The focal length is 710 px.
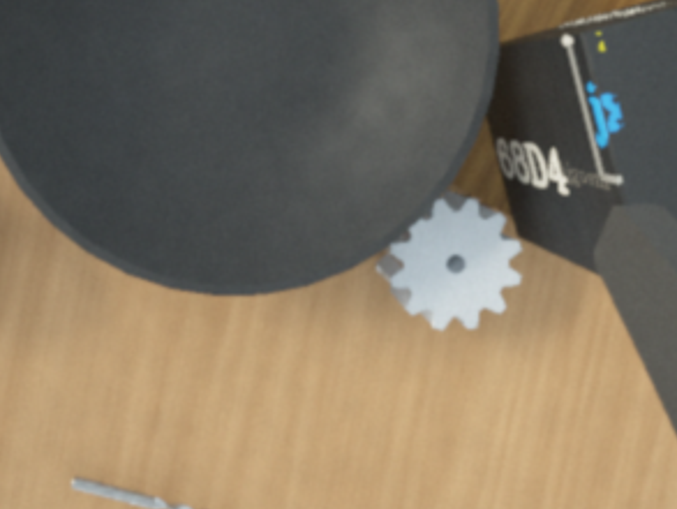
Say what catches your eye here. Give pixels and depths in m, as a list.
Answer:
- gear (463, 271): 0.232 m
- bowl (232, 28): 0.216 m

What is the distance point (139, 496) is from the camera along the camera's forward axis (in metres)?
0.247

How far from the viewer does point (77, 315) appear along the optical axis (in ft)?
0.765

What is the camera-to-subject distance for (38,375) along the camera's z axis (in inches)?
9.27

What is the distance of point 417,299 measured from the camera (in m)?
0.231

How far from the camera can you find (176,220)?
21.1 cm

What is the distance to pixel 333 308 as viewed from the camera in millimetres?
248
